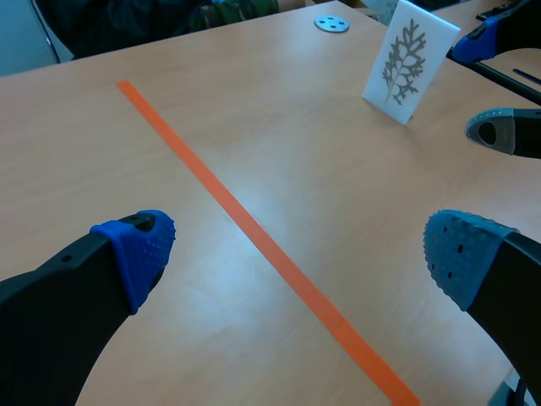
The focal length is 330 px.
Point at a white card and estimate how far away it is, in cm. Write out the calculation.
Pixel: (410, 61)
Endpoints: (379, 48), (434, 77)
Size in pixels = √((434 − 379)² + (77 − 48)²) = 62 px
True size ≈ 8.5 cm
Depth = focal length × true size / size in pixels = 330 × 8.5 / 62 = 45.2 cm
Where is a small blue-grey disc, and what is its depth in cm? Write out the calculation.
Pixel: (331, 23)
Endpoints: (314, 24), (348, 24)
Size in pixels = 348 − 314 = 34 px
True size ≈ 7.0 cm
Depth = focal length × true size / size in pixels = 330 × 7.0 / 34 = 67.9 cm
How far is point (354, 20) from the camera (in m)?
0.681
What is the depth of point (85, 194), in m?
0.359
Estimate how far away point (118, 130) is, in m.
0.424
